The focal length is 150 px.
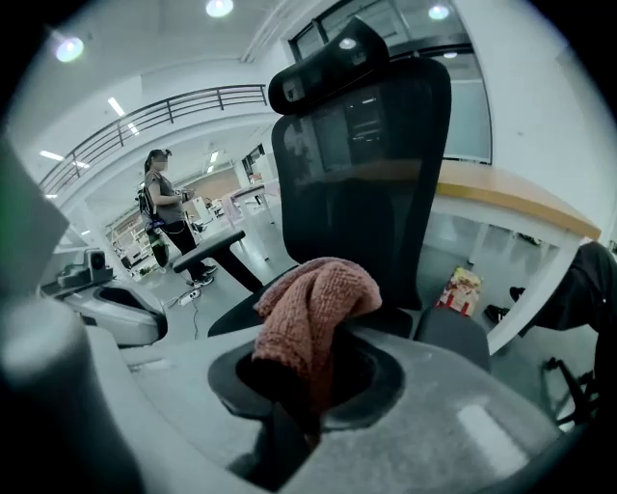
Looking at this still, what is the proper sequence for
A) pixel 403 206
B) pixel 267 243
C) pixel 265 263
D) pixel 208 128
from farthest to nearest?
pixel 208 128 > pixel 267 243 > pixel 265 263 > pixel 403 206

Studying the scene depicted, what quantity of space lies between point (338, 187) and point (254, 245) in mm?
1885

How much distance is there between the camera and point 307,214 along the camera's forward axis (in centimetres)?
42.2

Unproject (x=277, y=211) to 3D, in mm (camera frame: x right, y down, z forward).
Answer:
(-758, -899, 3268)

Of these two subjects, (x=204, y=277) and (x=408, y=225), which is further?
(x=204, y=277)

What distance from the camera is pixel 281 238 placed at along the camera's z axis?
1.966 metres

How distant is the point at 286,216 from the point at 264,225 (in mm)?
2353

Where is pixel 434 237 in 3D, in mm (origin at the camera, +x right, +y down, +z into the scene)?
(1230, -128, 1190)

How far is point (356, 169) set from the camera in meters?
0.275

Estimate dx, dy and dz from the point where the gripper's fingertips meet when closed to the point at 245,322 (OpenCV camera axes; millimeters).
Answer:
(-194, 171, 300)

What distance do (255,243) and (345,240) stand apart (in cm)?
190.7

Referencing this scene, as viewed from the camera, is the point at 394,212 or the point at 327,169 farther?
the point at 327,169

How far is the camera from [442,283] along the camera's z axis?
78.8 centimetres

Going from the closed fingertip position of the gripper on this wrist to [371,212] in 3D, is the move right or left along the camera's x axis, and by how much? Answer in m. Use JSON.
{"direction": "right", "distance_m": 0.134}

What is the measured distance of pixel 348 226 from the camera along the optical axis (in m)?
0.337

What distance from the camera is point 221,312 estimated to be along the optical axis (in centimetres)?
106.9

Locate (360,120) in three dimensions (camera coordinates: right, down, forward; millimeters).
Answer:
(100, -260, 226)

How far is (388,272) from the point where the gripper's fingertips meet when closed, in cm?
26.5

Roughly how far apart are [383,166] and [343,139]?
110 millimetres

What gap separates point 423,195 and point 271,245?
5.908ft

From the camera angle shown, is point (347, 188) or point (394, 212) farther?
point (347, 188)

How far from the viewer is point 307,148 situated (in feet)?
1.125

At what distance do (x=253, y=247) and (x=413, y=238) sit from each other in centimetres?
199.5

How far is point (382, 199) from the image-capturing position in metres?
0.259

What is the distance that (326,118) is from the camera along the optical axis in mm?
271

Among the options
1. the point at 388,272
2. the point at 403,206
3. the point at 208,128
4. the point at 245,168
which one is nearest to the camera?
the point at 403,206

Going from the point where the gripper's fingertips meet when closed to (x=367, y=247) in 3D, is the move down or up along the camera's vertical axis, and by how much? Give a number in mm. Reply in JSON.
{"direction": "up", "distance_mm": 60}
